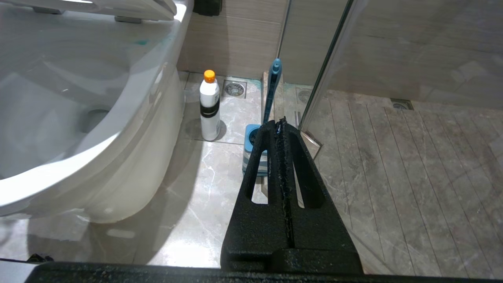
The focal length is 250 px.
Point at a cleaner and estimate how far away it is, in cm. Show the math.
Location: (209, 104)
Edge pixels: (200, 105), (219, 105)
Span in the image = 219 - 200 = 19 px
Real span: about 6.2 cm
Distance from the camera = focal length * real span / span in the image = 250 * 6.2 / 19 = 81.6 cm
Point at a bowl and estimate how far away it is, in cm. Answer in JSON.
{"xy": [117, 129], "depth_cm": 43.2}
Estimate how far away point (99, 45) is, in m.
0.590
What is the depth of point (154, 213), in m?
0.742
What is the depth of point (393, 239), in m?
0.736
